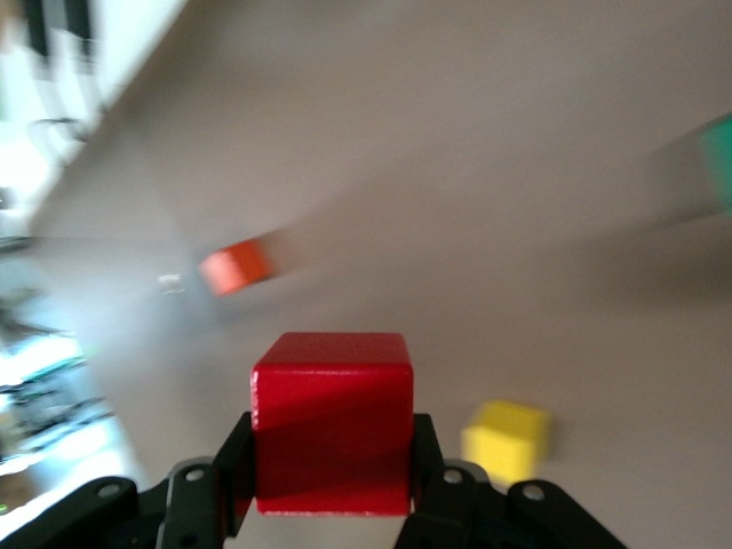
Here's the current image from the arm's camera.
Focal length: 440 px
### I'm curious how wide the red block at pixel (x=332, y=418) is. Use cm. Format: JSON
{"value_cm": 5}

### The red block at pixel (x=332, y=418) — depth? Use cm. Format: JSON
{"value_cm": 14}

